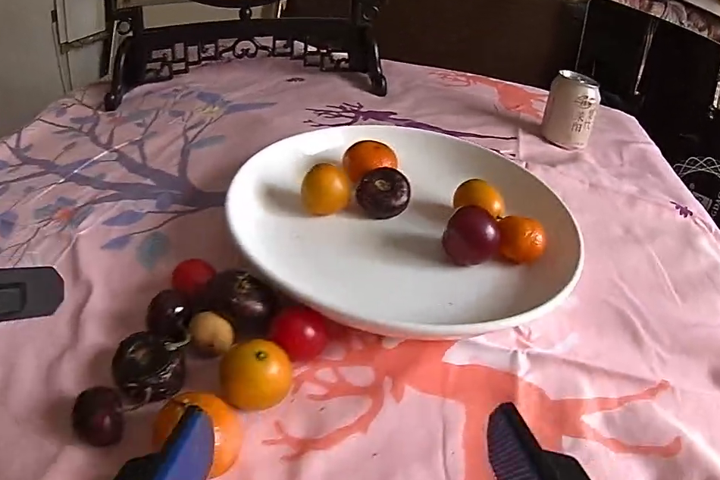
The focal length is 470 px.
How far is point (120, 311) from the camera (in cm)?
27.1
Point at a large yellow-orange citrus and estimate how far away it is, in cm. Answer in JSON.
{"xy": [255, 374], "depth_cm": 21.1}
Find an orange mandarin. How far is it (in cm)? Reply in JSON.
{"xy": [228, 429], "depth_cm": 19.5}
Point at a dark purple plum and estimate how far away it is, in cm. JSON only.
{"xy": [382, 191], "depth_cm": 34.2}
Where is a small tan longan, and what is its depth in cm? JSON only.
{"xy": [210, 333], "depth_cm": 24.2}
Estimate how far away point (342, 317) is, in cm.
23.8
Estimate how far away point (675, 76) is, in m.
0.91
